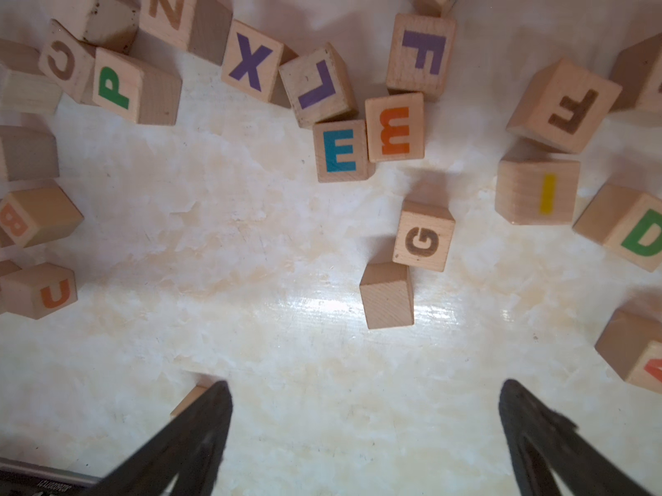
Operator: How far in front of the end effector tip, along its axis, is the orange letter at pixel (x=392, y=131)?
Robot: 89 millimetres.
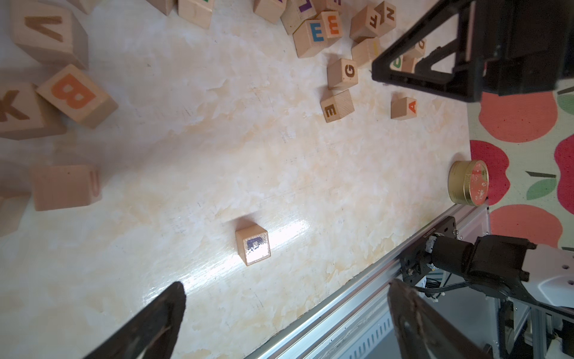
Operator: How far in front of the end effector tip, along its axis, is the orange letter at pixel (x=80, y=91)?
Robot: 97 millimetres.
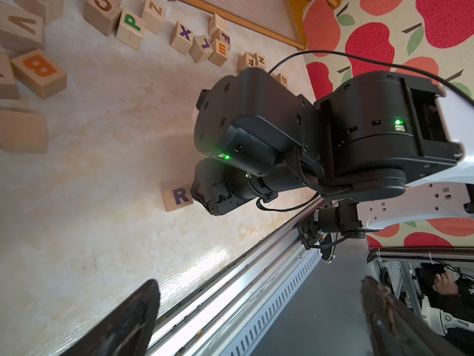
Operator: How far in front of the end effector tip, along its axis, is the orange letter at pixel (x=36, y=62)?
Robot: 168 millimetres.
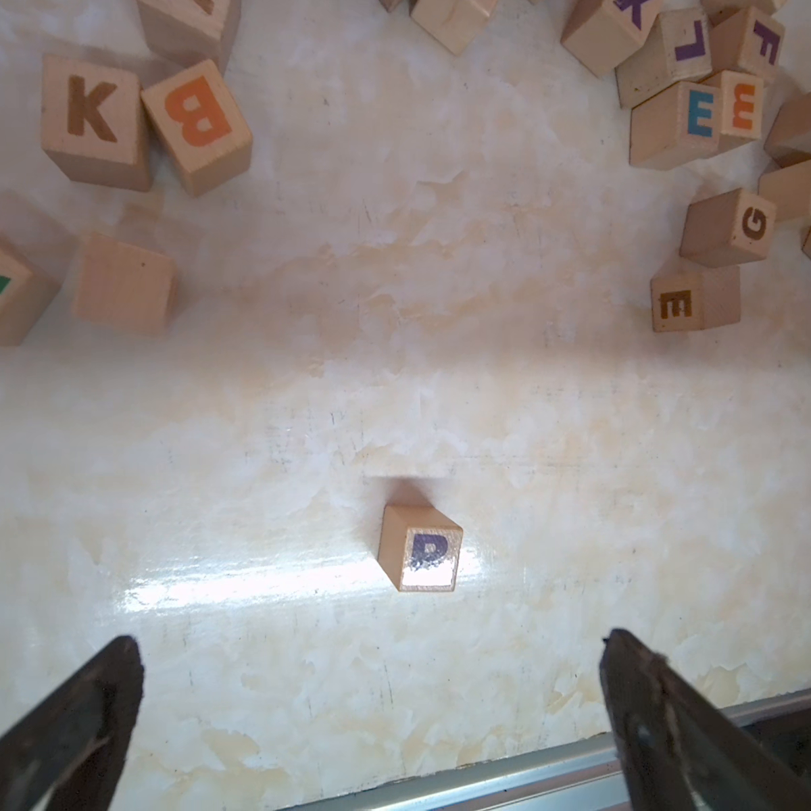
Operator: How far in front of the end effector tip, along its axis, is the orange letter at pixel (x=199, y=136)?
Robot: 126 millimetres.
